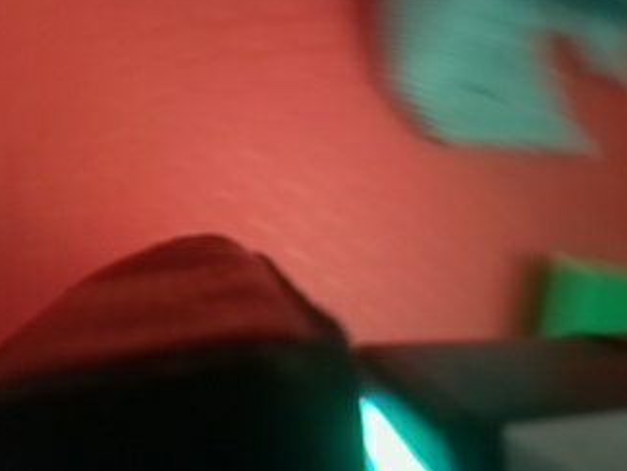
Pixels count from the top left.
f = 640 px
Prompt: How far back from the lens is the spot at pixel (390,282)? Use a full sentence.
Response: The distance from the camera to the spot at pixel (390,282) is 15.0 cm.

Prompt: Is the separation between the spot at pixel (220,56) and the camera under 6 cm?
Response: no

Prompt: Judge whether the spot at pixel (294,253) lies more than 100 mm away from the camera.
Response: yes

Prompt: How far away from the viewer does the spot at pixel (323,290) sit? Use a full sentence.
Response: The estimated depth of the spot at pixel (323,290) from the camera is 14.6 cm.

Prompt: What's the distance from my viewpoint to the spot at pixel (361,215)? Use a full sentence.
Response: The spot at pixel (361,215) appears at a camera distance of 14.8 cm.

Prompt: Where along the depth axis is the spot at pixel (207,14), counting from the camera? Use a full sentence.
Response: The spot at pixel (207,14) appears at a camera distance of 13.6 cm.

